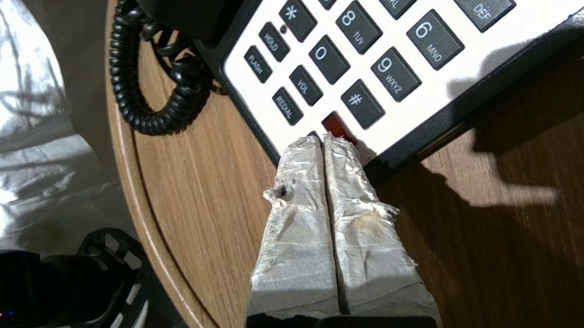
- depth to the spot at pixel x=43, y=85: 37.0cm
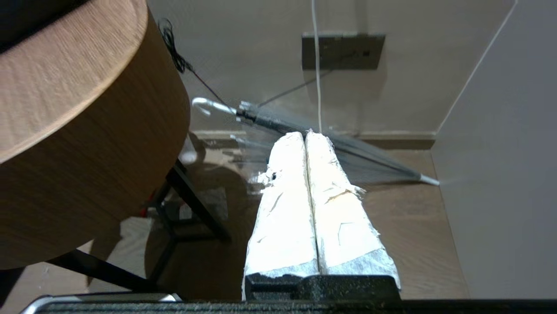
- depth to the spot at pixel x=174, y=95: 38.8cm
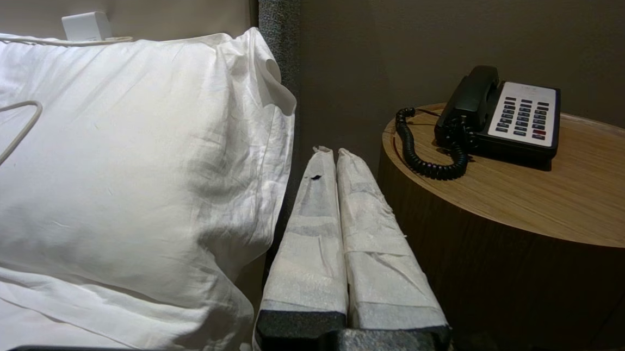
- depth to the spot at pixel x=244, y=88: 48.0cm
